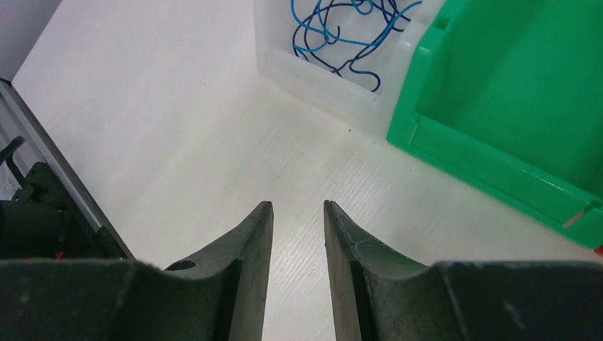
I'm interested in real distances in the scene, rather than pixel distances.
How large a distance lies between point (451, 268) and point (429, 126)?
0.161 m

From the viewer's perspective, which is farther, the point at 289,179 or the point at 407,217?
the point at 289,179

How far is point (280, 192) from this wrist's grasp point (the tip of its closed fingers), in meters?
0.110

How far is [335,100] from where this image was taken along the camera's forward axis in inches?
8.56

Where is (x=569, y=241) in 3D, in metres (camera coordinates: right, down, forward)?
(0.160, 0.042, 0.181)

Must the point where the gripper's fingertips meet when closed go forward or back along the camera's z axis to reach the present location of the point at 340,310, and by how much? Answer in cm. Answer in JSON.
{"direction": "back", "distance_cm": 5.9}

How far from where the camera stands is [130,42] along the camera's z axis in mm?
373

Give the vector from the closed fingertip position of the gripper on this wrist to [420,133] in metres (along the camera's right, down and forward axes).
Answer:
(0.074, -0.040, 0.034)

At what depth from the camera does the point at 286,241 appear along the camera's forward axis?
248 mm

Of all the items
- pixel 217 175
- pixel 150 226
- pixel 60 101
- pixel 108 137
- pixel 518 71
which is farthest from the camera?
pixel 60 101

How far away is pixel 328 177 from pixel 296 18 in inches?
4.72

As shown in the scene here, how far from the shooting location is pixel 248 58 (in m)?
0.298

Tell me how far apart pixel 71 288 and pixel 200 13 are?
0.366 meters

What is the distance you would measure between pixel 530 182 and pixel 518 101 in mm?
73

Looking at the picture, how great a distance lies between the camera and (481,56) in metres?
0.215

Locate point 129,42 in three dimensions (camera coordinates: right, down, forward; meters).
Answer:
(-0.210, -0.159, 0.374)

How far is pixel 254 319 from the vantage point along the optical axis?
3.57 inches

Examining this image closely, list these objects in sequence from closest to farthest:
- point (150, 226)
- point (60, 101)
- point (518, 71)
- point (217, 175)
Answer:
point (518, 71) < point (217, 175) < point (150, 226) < point (60, 101)

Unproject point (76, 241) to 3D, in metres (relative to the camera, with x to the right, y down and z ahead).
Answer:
(-0.243, 0.076, 0.331)

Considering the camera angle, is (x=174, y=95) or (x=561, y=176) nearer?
(x=561, y=176)

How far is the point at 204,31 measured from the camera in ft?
1.075

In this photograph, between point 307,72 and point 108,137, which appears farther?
point 108,137

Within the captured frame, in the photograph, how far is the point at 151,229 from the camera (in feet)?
1.004

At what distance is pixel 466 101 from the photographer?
21.4cm

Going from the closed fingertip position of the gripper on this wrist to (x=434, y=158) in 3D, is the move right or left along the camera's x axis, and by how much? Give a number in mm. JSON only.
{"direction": "right", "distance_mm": 84}

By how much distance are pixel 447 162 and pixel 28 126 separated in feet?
1.728

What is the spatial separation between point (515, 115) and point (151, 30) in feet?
1.246
